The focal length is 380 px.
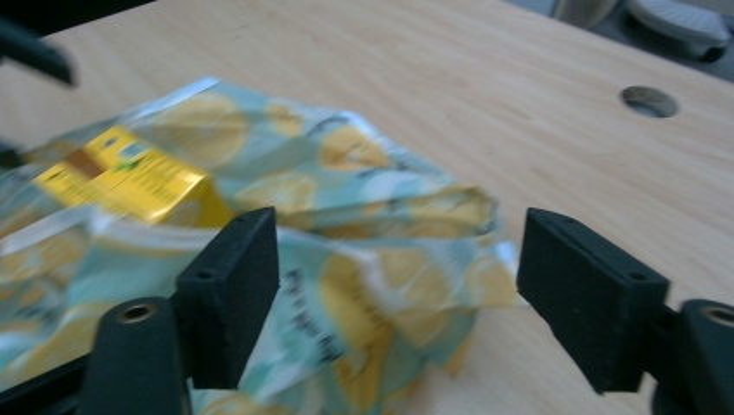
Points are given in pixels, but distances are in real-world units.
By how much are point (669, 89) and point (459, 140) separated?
22.8 cm

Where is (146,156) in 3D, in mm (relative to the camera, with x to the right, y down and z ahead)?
(-92, -21, 157)

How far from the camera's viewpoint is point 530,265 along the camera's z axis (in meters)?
0.094

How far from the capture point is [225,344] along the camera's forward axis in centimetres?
6.7

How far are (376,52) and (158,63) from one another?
23.9cm

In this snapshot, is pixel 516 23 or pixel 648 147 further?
pixel 516 23

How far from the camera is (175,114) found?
21.1cm

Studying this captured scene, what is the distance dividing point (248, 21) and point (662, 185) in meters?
0.465

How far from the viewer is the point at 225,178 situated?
204mm

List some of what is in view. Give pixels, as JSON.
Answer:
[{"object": "bag", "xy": [364, 215]}]

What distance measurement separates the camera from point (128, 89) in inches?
14.92

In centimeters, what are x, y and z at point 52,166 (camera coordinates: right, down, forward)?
(-13.1, -1.7, 15.6)

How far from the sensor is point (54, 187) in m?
0.149

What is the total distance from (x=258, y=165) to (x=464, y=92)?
23.8cm

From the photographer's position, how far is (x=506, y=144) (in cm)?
31.8

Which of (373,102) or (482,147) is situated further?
(373,102)

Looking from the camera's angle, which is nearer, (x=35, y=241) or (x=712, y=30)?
(x=35, y=241)

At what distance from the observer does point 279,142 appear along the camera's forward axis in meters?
0.211
